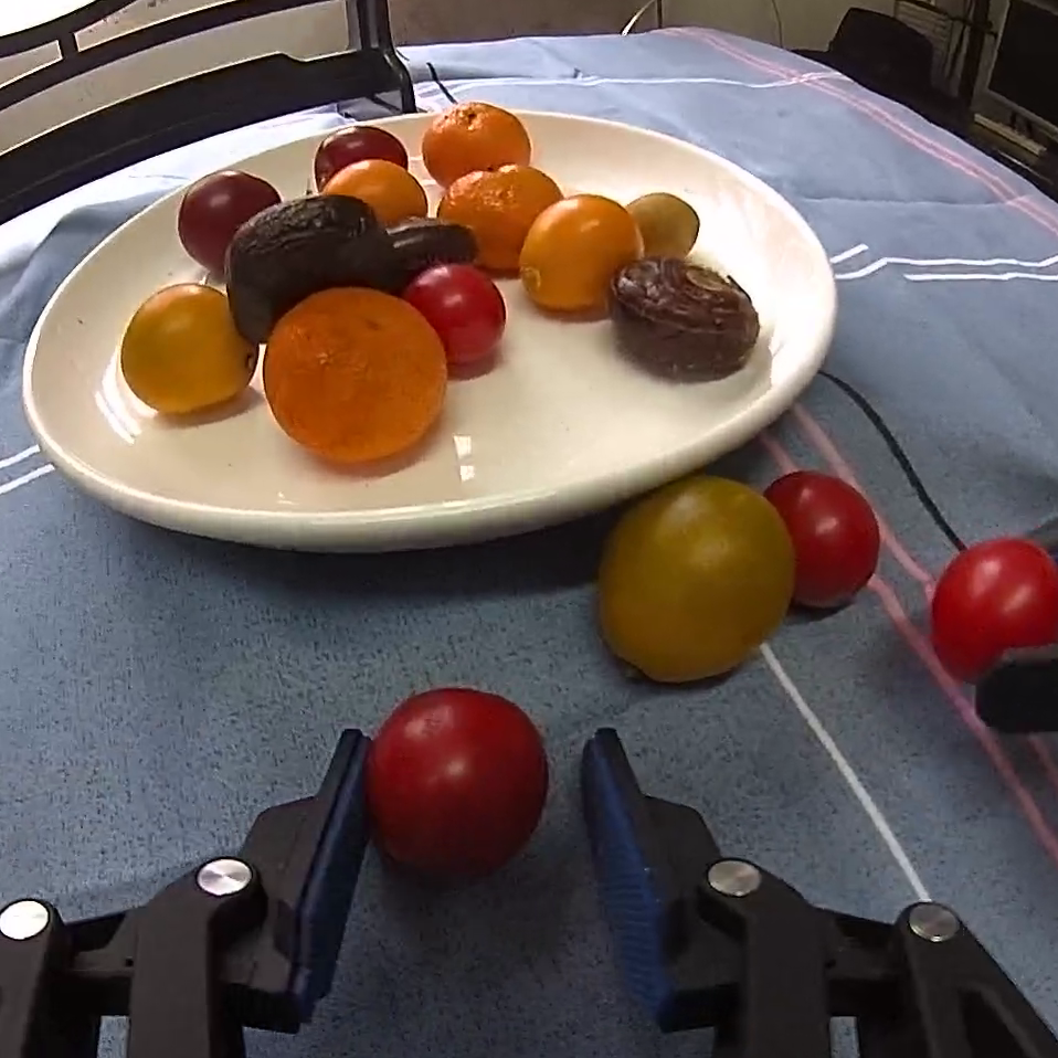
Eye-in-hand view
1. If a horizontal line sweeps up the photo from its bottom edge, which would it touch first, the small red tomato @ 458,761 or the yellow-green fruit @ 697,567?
The small red tomato.
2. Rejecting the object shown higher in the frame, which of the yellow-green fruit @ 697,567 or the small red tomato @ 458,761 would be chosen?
The small red tomato.
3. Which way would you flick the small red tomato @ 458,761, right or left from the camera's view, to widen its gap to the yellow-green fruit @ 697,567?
Left.
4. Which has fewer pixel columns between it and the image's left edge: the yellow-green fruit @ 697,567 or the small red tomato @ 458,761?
The small red tomato.
